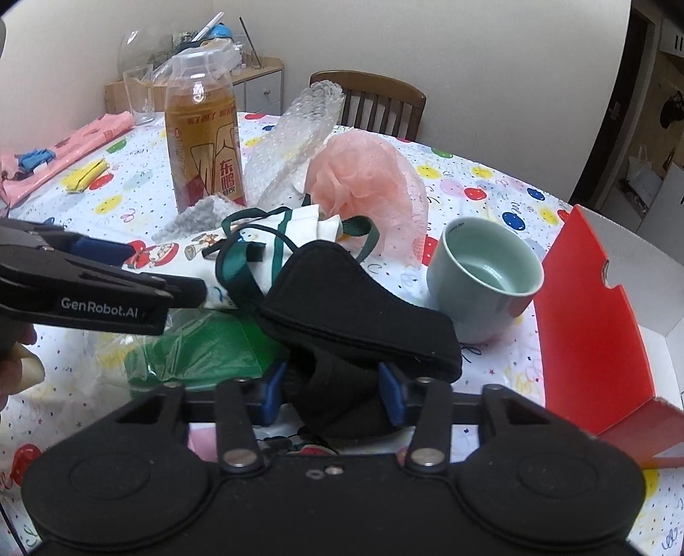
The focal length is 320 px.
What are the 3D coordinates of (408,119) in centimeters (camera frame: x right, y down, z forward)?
(25.0, -59.4, 95.9)

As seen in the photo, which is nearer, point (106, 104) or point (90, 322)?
point (90, 322)

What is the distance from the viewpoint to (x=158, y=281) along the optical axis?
0.463 feet

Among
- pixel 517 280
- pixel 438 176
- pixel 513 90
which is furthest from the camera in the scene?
pixel 513 90

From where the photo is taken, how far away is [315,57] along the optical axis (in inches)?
37.31

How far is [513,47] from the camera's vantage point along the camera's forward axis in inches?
27.91

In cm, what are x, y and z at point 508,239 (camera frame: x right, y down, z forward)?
(14.0, -4.3, 23.0)

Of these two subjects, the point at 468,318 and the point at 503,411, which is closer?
the point at 503,411

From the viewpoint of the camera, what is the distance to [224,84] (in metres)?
0.216

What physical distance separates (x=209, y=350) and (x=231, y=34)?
4.207 ft

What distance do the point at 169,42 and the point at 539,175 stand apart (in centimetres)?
143.3

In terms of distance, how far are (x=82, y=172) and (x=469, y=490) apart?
63.3 cm

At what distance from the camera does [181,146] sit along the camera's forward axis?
22.4cm

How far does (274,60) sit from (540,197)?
3.468 ft

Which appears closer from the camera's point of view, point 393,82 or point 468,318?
point 468,318

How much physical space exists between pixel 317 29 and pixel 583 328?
4.003 ft

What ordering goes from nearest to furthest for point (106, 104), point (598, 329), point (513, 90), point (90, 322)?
point (90, 322) < point (598, 329) < point (106, 104) < point (513, 90)

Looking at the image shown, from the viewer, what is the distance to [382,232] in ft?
0.963

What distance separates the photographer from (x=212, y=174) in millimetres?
252

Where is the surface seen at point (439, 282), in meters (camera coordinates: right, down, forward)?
(0.072, -0.007, 0.216)

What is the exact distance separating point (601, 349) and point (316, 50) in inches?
48.55

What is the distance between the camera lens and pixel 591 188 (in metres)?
2.080

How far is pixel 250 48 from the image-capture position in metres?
0.902
